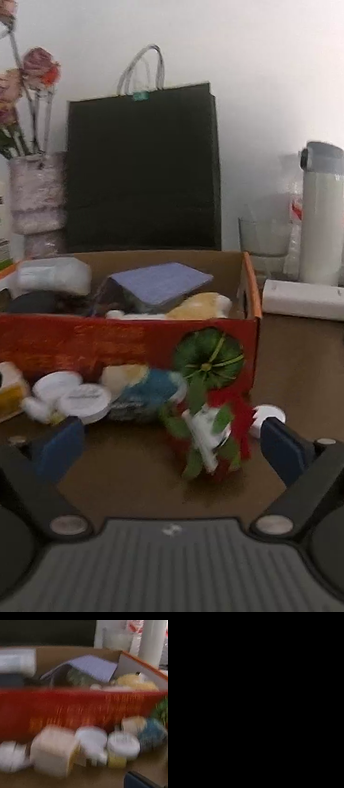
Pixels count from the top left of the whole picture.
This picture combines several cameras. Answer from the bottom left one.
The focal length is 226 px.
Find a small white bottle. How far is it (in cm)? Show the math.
Location: (10, 756)
Opposite edges: (9, 741), (12, 772)
Size in the image = √((12 - 9)² + (772 - 741)²) = 31 px
Real size ≈ 3.3 cm
Distance = focal length × real size / size in the image = 226 × 3.3 / 31 = 24.1 cm
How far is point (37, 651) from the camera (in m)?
0.450
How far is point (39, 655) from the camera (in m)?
0.454
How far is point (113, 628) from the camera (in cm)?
61.9
